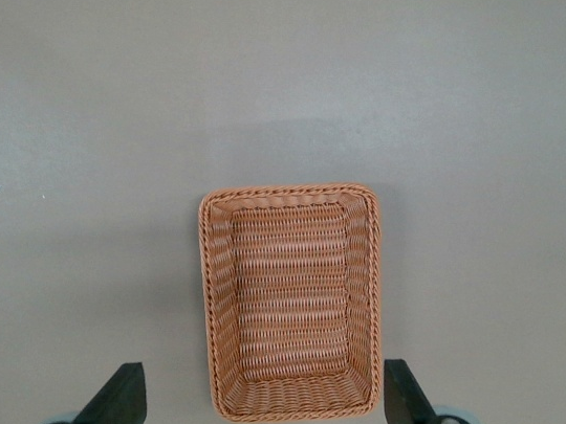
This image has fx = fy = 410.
Prompt: If we only count the gripper's forward direction, how far is the basket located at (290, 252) from the fingertips? No need to be exact.
Response: approximately 44 centimeters

Prompt: hmm, the basket... left of my hand or right?
Response: right

